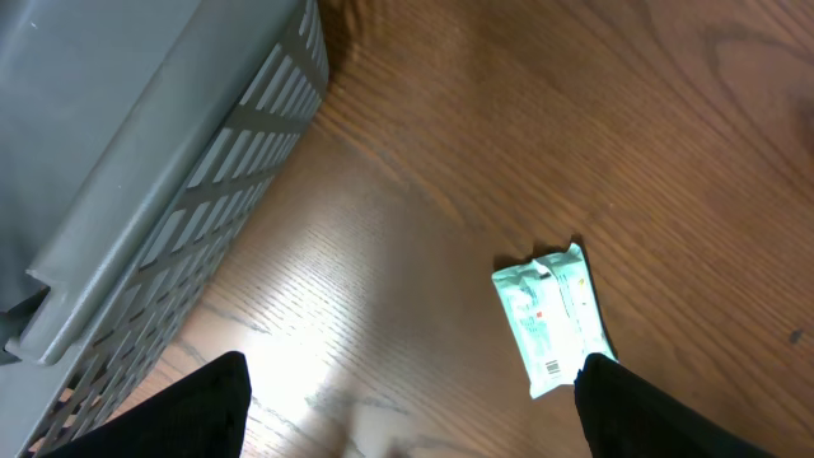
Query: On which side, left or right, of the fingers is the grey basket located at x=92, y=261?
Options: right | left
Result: left
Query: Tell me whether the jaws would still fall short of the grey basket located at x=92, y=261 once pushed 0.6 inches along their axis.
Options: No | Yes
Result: Yes
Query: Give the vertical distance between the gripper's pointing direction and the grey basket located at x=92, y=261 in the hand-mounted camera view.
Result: 0.6 inches up.
